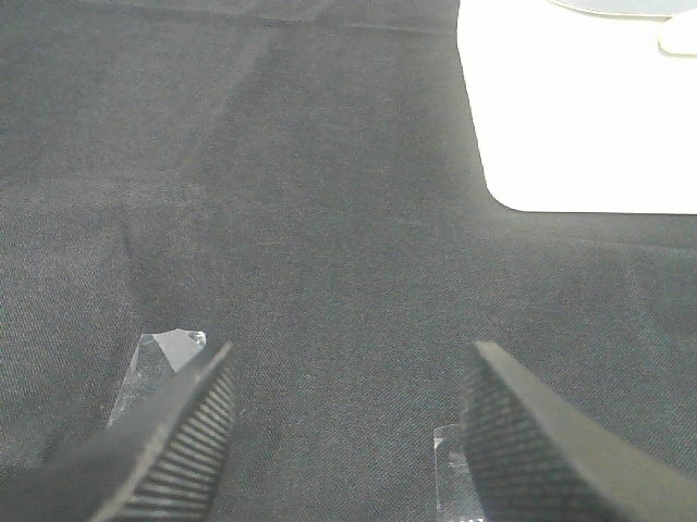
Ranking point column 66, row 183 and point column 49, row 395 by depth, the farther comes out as point column 66, row 183.
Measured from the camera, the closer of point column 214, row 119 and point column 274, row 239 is point column 274, row 239.
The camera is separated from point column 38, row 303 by 40.8 centimeters.
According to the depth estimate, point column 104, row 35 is 64.3 centimeters from the camera.
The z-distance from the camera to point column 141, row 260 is 43.4 centimeters.
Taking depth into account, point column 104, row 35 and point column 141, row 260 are 35.3 centimeters apart.
